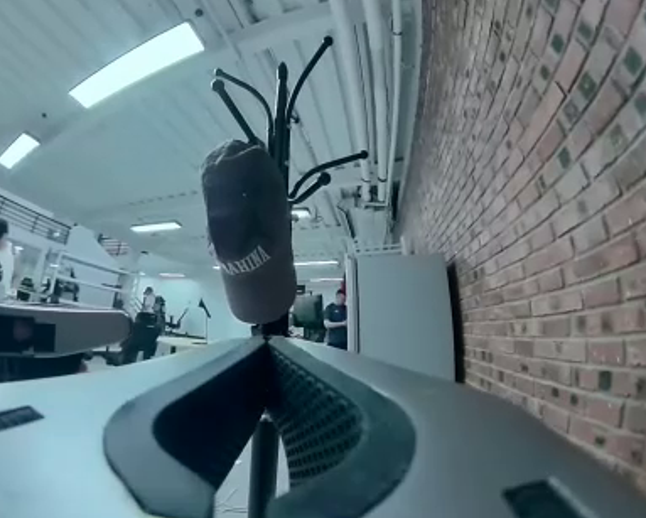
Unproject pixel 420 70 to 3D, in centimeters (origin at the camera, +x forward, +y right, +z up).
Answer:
(140.7, 72.0, 121.5)

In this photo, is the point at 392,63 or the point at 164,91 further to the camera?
the point at 164,91

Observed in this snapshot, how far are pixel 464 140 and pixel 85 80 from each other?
2408mm

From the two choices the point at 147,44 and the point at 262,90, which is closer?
the point at 147,44

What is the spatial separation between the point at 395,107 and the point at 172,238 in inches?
157.41

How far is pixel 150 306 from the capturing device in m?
3.329

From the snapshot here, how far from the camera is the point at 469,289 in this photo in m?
1.251

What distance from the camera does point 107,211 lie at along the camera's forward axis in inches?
132.98

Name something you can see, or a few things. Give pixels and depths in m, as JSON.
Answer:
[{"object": "cap", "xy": [250, 218], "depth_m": 0.321}]

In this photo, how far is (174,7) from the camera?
3.224 feet

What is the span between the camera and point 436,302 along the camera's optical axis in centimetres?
142.6

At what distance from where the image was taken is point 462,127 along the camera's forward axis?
1.038 meters

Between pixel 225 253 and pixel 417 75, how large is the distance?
1.925 metres

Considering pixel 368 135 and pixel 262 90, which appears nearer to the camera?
pixel 262 90

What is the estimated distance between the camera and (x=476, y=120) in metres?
0.883

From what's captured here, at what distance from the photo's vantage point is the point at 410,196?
2.678 m

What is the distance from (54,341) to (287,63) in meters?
2.213

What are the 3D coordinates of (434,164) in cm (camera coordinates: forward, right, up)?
(164.6, 78.4, 61.3)
